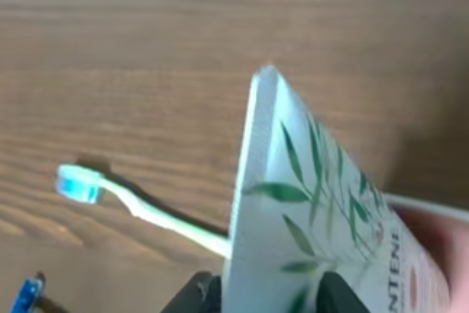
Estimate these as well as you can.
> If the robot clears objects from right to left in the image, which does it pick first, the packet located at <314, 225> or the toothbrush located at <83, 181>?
The packet.
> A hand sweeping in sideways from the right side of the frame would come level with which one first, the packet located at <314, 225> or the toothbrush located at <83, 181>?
The packet.
